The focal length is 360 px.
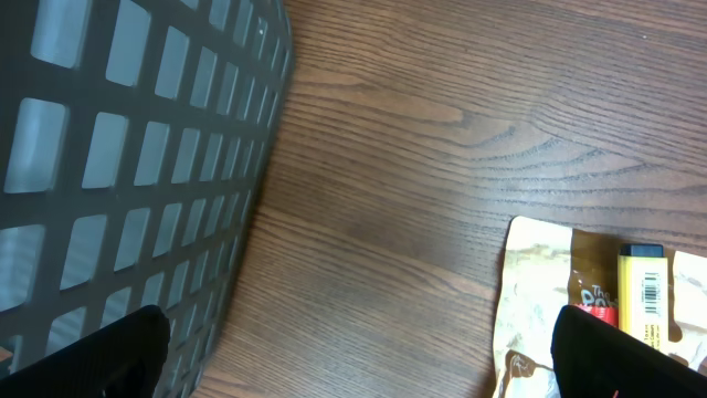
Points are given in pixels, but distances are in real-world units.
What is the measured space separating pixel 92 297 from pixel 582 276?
0.941 feet

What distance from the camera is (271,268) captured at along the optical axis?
317mm

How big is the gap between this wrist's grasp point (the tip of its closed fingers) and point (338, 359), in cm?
24.0

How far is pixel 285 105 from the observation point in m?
0.30

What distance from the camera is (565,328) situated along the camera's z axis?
82mm

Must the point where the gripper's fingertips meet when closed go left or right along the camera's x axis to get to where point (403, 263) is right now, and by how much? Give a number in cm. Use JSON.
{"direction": "right", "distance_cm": 4.2}

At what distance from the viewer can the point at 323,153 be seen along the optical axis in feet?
0.99

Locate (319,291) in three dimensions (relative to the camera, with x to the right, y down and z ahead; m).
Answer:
(-0.029, 0.079, 0.310)

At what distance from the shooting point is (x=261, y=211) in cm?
31.5

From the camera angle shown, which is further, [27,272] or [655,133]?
[655,133]

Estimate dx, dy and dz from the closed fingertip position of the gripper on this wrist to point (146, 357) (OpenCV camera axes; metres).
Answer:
(-0.049, 0.004, -0.010)

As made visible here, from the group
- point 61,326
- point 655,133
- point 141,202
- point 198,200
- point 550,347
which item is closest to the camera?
point 550,347

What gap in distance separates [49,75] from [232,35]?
0.10 m

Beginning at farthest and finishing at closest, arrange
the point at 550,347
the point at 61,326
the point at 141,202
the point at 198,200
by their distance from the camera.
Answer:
the point at 198,200
the point at 141,202
the point at 61,326
the point at 550,347

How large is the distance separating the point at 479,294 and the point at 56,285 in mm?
264

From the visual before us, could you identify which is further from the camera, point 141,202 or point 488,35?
point 488,35

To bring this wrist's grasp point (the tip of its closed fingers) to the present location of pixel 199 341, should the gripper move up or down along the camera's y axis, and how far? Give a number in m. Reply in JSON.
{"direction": "down", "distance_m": 0.067}

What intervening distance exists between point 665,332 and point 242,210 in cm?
29.0

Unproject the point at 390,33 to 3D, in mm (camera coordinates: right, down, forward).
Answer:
(30, -133, 286)

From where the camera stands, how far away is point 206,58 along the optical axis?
0.16m

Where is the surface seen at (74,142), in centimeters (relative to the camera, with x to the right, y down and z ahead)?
(-8.3, -1.7, 10.5)

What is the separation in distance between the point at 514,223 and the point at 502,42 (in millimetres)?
138

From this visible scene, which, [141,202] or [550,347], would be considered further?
[141,202]

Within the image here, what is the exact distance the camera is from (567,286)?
9.93 inches

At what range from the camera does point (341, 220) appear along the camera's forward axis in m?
0.30

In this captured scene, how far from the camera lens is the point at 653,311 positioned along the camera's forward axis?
0.22 metres

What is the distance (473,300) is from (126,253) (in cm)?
24.2
